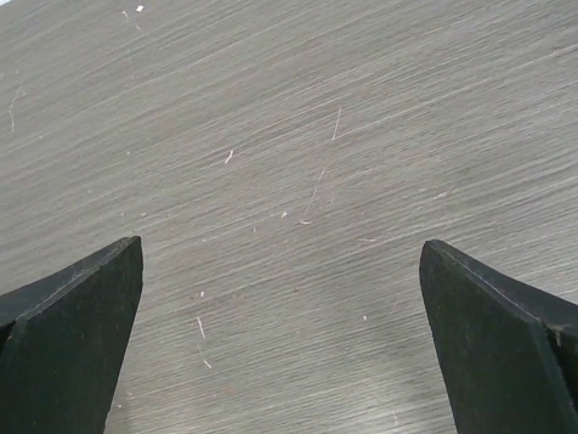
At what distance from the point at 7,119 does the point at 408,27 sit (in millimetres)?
412

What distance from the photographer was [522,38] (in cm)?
34.3

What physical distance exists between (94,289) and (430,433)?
24.9cm

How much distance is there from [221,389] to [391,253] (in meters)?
0.15

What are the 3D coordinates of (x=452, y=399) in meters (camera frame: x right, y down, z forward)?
(0.043, 0.047, 0.127)

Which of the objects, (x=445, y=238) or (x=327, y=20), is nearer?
(x=445, y=238)

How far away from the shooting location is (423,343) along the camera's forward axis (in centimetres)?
30.9

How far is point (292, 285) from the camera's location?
34.6 cm

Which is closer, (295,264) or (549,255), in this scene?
(549,255)

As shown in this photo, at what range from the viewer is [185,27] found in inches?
17.73

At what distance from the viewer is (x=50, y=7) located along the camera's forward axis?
523 mm

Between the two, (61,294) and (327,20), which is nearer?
(61,294)

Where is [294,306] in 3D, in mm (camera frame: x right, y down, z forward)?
(4, 63, 341)

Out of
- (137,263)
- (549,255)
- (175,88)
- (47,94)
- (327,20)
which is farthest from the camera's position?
(47,94)

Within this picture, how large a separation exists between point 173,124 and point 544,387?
1.267 feet

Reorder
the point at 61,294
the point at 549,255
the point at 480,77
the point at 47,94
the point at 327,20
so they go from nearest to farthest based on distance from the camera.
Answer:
the point at 61,294, the point at 549,255, the point at 480,77, the point at 327,20, the point at 47,94

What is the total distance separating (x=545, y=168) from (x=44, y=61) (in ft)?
1.61

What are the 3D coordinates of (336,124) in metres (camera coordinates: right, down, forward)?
(0.037, -0.072, 0.370)

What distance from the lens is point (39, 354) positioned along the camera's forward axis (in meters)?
0.09

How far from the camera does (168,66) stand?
0.44m

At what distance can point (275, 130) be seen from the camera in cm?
38.6

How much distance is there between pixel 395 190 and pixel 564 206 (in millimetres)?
108

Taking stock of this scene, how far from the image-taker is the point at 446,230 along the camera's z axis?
1.059ft
